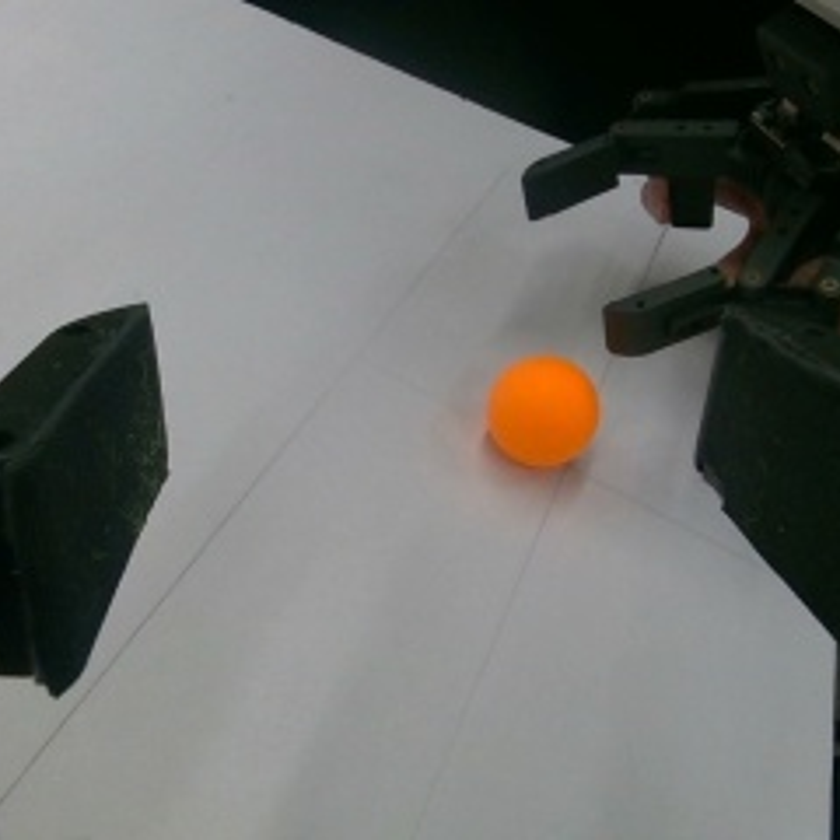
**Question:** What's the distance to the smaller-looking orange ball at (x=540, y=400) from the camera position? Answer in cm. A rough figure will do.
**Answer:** 26

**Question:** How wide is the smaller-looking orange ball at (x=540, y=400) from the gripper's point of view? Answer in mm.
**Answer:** 37

